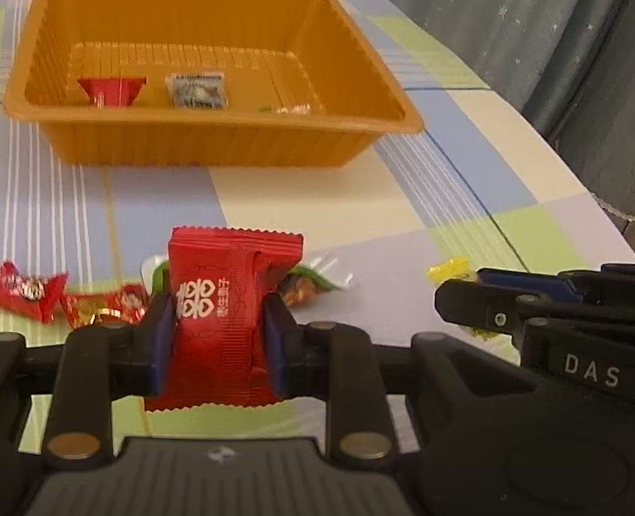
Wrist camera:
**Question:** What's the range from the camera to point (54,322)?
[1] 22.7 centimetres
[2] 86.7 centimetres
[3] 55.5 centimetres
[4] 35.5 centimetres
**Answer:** 1

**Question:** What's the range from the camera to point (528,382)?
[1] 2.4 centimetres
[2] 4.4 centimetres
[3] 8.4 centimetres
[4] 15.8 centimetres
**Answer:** 3

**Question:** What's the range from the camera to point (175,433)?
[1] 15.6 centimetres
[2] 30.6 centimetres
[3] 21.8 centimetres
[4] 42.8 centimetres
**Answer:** 3

